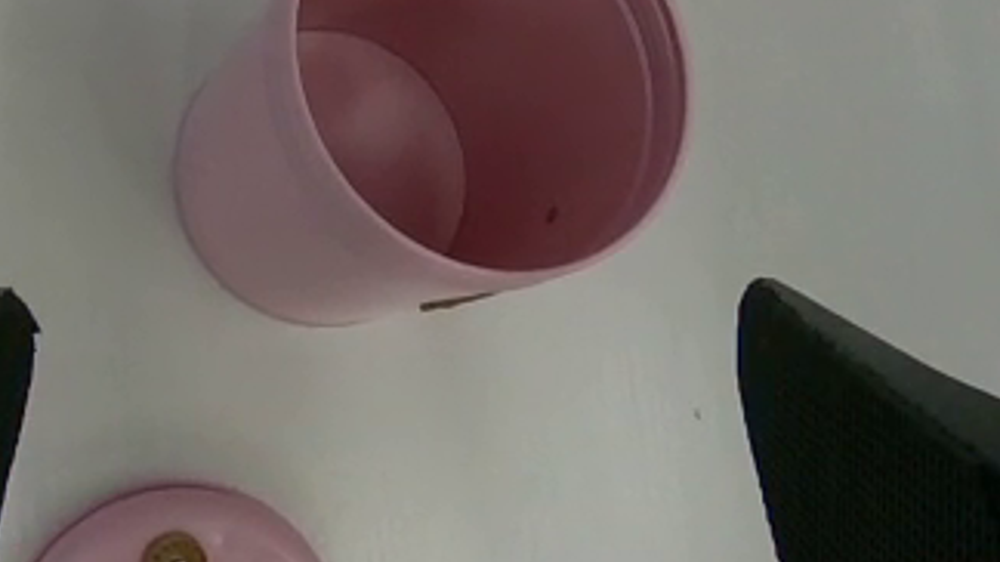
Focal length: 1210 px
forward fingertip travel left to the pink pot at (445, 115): 8.2 in
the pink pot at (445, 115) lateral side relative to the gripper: right
